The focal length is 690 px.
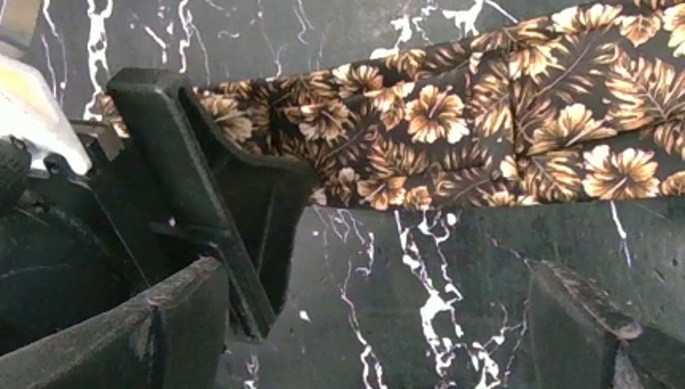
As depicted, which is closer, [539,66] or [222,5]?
[539,66]

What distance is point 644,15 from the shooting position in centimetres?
21.0

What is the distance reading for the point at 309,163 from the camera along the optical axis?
0.30 metres

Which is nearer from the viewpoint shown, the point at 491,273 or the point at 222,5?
the point at 491,273

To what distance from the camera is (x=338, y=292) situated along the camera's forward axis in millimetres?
318

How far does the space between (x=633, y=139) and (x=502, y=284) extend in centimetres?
7.8

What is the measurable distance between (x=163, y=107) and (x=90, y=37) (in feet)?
0.77

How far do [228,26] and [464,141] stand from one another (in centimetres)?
13.8

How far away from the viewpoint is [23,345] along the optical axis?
181mm

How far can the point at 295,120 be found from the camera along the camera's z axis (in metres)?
0.30

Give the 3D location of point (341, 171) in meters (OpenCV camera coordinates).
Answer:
(0.000, -0.010, 0.289)

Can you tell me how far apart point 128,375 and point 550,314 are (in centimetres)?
7.4

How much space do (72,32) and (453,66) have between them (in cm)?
24.7

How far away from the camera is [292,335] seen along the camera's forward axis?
1.121 ft

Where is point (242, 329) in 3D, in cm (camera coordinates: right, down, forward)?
(-3.3, 4.5, 23.5)

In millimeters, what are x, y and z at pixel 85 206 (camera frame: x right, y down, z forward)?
(-69, 3, 195)

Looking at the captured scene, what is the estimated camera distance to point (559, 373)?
119 millimetres

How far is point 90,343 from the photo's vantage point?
3.90 inches

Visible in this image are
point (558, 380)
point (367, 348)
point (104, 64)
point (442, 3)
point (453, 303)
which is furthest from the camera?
point (104, 64)

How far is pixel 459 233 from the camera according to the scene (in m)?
0.27

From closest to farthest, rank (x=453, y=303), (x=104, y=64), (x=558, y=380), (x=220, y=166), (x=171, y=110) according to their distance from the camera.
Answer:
1. (x=558, y=380)
2. (x=171, y=110)
3. (x=220, y=166)
4. (x=453, y=303)
5. (x=104, y=64)

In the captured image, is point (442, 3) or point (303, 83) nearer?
point (442, 3)

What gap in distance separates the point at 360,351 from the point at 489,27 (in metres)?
0.16
